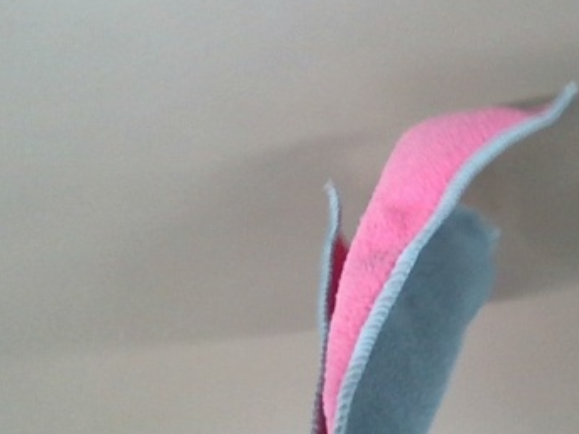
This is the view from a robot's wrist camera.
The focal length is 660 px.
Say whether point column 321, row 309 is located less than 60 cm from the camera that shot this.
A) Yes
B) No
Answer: A)
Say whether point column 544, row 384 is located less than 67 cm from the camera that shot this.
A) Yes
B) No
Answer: A)
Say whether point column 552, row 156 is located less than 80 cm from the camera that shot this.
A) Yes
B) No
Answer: A)
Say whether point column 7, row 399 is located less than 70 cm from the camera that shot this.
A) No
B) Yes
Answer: B)
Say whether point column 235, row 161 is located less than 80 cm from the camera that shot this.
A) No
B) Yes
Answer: B)
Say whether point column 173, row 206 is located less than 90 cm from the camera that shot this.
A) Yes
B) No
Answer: A)
